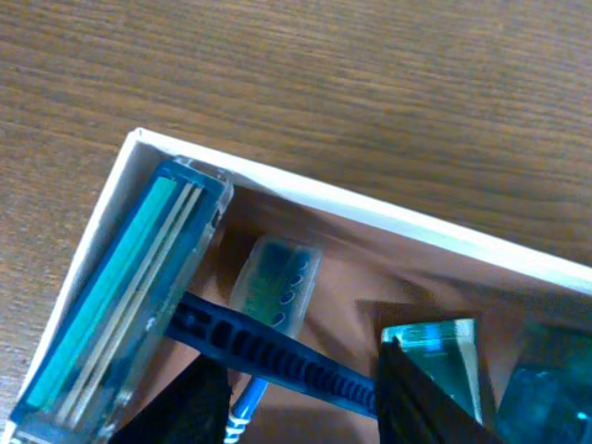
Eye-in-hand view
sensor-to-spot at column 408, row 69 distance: 6 in
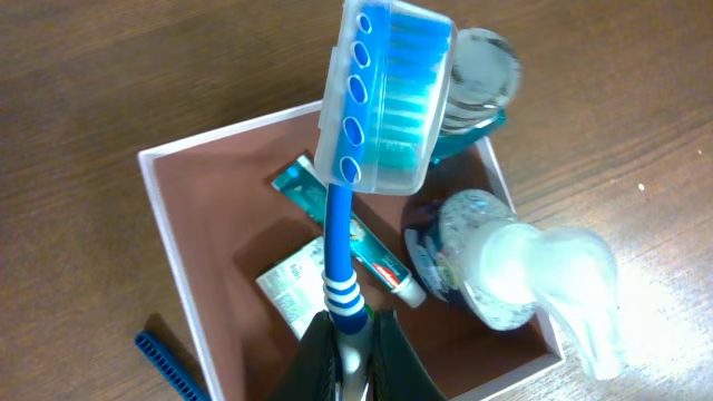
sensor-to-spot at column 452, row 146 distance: 7 in
